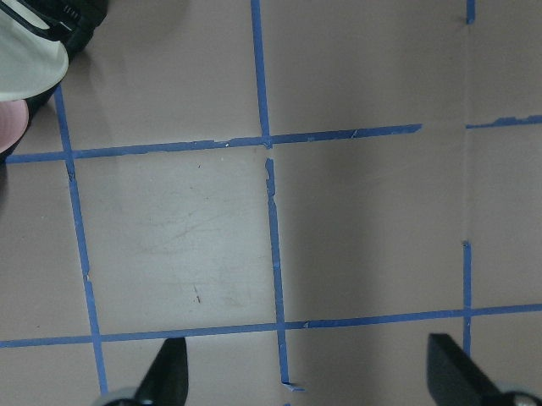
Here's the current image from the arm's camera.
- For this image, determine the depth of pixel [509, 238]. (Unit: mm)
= 499
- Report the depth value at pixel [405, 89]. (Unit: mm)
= 461
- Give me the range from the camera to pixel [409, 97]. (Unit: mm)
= 463
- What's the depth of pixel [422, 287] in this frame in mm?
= 513
